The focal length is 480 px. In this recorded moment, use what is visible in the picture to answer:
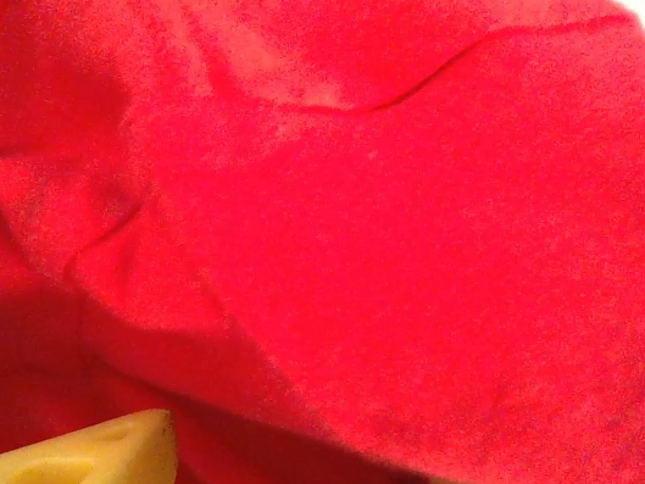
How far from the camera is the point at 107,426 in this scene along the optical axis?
0.263 ft

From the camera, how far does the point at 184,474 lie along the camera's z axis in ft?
0.344

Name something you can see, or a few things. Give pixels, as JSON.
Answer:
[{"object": "t-shirt", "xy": [406, 245]}]

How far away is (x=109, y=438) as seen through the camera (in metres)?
0.076

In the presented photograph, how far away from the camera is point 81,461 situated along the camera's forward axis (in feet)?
0.227
